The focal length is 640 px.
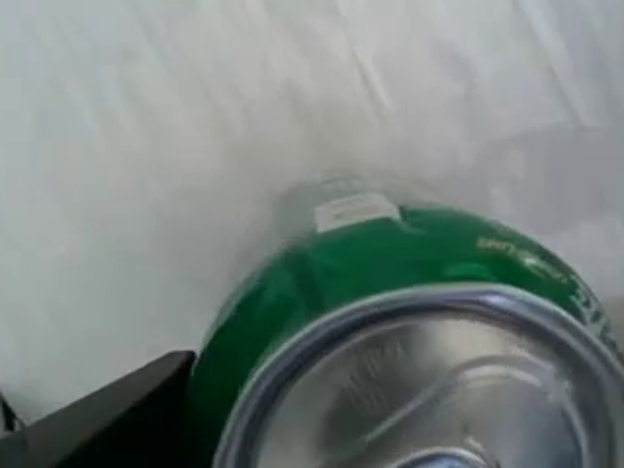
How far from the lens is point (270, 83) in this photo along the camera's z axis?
18.3cm

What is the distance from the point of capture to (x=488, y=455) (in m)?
0.074

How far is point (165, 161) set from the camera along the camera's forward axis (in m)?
0.187

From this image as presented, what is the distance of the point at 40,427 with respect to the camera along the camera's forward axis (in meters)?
0.075

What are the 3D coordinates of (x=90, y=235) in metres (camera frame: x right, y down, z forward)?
(-0.064, 0.001, 0.190)

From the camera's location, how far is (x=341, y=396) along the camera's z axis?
0.248ft

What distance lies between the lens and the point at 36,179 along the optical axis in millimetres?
188

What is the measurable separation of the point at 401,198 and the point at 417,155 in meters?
0.013

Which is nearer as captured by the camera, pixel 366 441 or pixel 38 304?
pixel 366 441

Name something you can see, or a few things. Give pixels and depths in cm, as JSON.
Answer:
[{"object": "green can", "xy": [423, 451], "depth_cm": 7.4}]

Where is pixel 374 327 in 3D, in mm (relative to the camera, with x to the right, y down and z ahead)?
(8, 11, 75)

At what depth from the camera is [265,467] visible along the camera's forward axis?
0.077 m

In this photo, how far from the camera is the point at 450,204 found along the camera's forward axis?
0.187m

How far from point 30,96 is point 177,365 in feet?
0.397

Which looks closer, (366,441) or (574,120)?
(366,441)

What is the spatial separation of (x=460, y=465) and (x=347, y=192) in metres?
0.119

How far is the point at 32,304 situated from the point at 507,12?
0.530 ft
